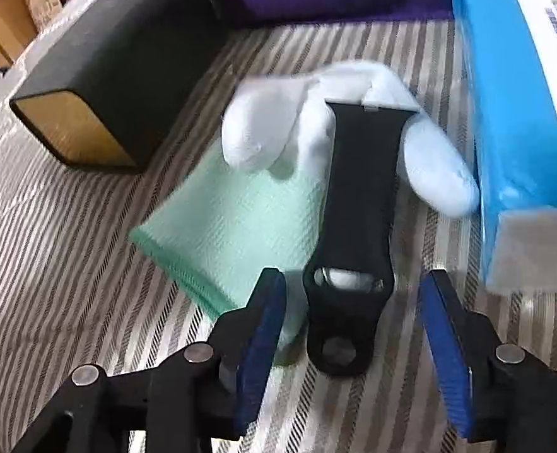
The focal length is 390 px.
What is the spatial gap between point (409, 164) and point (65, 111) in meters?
0.155

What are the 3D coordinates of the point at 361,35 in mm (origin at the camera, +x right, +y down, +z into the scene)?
(44, -106, 193)

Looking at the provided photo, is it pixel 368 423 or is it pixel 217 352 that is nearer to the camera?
pixel 217 352

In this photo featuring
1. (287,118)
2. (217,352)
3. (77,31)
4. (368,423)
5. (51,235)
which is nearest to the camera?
(217,352)

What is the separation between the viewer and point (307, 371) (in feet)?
0.406

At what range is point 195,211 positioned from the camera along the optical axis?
0.133 meters

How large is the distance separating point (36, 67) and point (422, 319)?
0.737ft

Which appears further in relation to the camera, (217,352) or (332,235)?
(332,235)

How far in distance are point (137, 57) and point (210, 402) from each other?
0.159 meters

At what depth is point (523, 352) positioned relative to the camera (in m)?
0.070

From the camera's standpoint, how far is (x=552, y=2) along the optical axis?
0.085 meters

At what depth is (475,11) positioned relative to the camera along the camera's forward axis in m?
0.096

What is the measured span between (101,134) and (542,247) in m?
0.181

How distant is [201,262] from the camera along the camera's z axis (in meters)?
0.128

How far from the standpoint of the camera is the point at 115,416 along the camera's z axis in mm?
74

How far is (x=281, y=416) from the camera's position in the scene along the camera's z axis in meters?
0.120

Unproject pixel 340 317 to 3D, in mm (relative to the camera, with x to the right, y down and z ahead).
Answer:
(18, 28, 117)

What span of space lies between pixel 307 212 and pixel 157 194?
0.296ft

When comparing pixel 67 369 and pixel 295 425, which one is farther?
pixel 67 369

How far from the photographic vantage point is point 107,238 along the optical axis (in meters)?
0.182

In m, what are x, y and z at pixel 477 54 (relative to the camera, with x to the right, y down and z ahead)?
(0.054, -0.047, 0.089)

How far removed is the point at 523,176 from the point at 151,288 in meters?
0.144

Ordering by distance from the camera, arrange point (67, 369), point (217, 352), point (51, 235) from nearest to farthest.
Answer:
point (217, 352) → point (67, 369) → point (51, 235)
